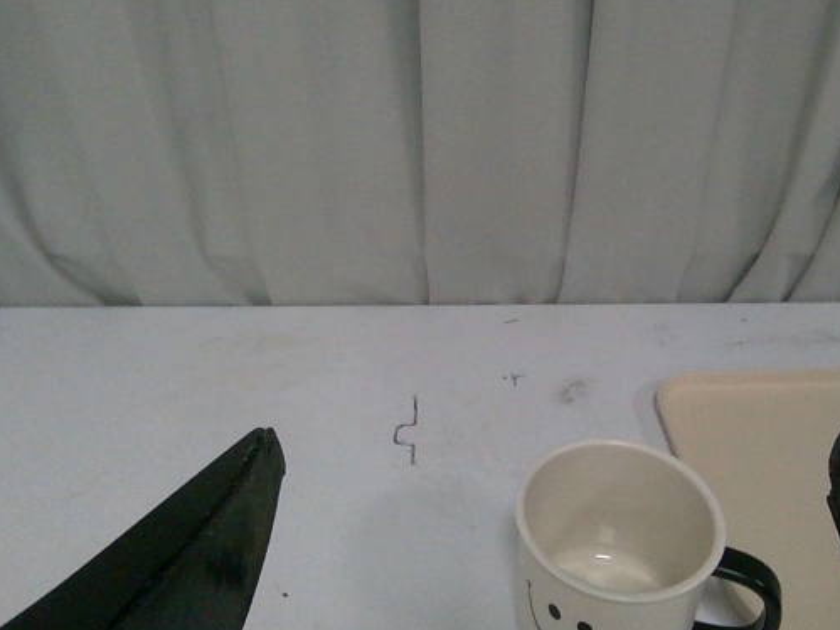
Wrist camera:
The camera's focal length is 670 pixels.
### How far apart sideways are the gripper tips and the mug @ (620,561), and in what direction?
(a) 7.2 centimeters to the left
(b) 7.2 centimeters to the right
b

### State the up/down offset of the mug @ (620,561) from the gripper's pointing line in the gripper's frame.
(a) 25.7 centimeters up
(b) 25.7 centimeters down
b

